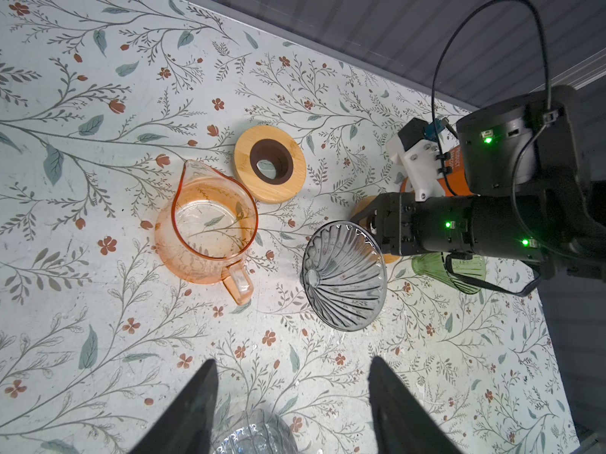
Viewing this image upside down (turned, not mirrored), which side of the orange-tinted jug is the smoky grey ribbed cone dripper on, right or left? left
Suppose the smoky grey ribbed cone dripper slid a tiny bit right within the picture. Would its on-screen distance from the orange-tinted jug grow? yes
